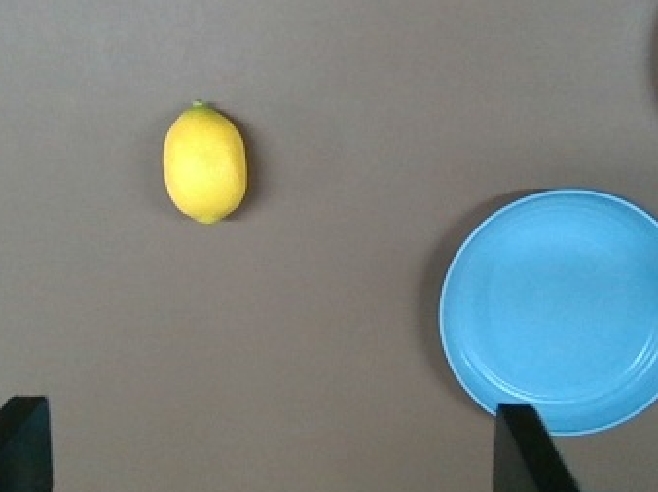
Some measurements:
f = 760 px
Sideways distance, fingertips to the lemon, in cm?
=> Left: 7.5 centimetres.
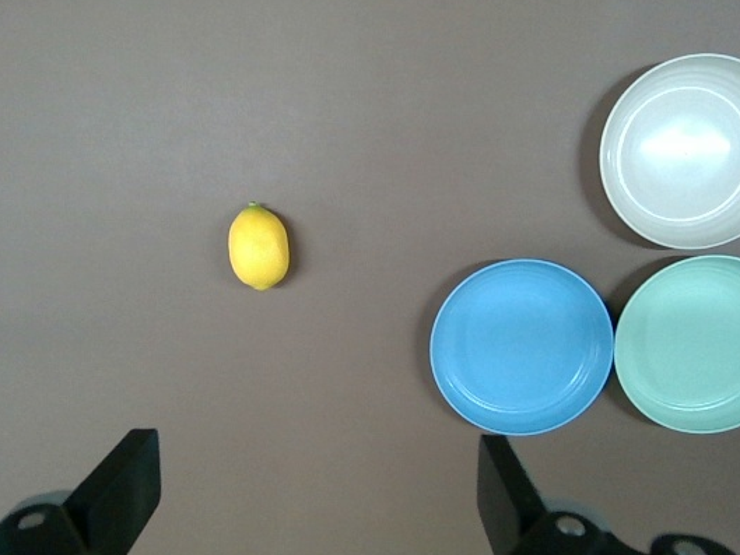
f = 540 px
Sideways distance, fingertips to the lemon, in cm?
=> Left: 8.8 centimetres.
